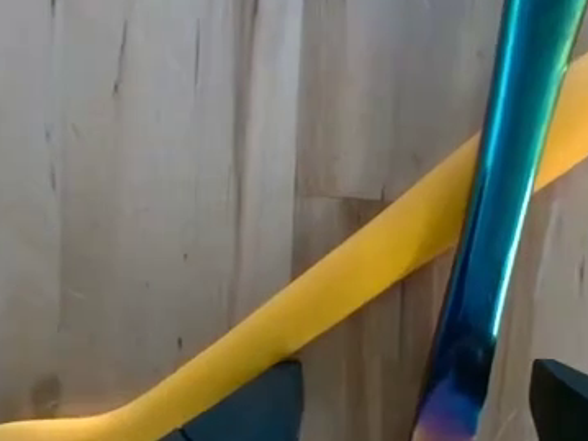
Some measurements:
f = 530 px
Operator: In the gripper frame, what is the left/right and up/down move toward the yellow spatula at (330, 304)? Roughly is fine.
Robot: Left 2 cm and up 2 cm.
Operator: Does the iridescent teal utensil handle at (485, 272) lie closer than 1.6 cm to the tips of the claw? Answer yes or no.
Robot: No.
